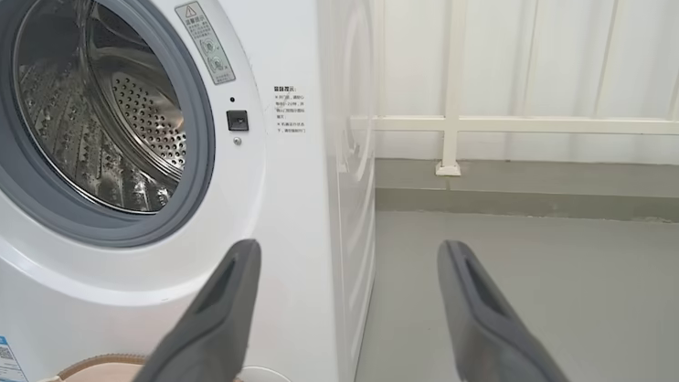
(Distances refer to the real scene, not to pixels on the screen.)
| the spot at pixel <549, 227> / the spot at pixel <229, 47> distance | 40.3 in |
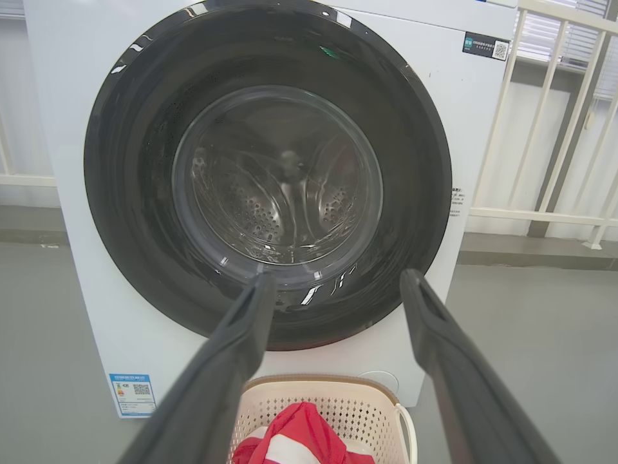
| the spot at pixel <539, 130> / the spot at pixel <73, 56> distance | 67.4 in |
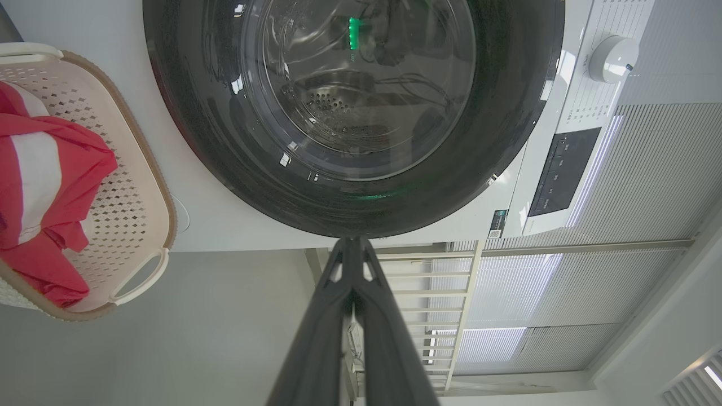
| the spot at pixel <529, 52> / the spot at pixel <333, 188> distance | 12.3 in |
